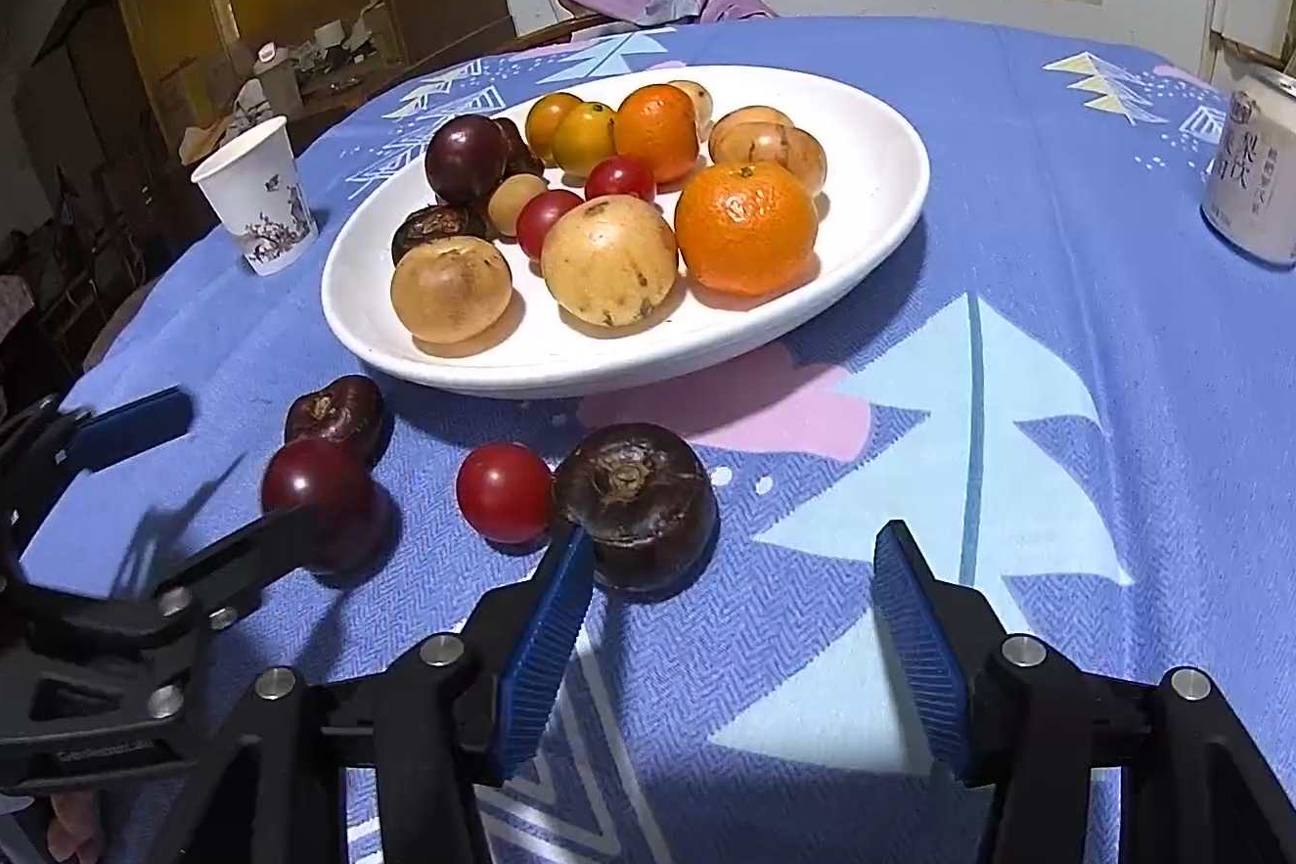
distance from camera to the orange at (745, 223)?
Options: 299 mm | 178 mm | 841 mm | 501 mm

178 mm

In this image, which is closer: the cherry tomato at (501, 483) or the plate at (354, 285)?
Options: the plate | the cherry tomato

the cherry tomato

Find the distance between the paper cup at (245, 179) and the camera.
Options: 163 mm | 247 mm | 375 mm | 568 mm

247 mm

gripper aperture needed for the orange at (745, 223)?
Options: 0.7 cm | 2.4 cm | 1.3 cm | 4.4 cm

4.4 cm

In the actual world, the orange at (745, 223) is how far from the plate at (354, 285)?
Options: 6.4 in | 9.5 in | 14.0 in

6.4 in

